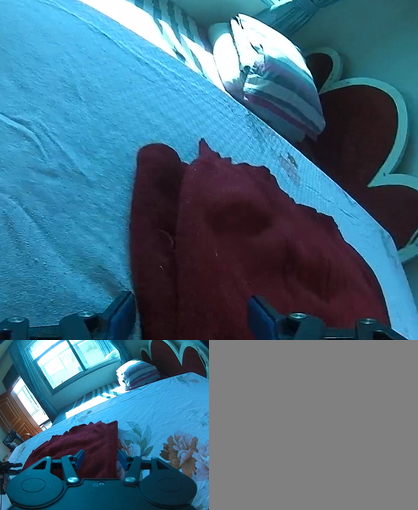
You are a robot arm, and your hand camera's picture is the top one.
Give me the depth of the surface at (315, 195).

Approx. 1.6 feet

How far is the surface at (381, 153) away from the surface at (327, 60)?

Approx. 2.5 feet

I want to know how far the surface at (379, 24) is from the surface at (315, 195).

Approx. 5.9 feet

